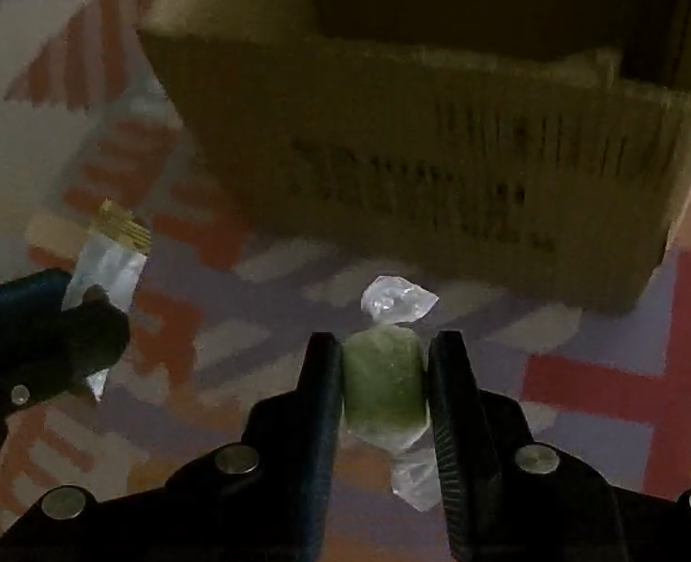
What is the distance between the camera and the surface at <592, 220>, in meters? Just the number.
0.21
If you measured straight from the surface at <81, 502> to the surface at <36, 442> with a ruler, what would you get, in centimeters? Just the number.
29
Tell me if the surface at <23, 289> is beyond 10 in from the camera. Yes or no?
No.
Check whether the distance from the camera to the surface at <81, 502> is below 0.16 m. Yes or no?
Yes.
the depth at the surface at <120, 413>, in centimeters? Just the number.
30
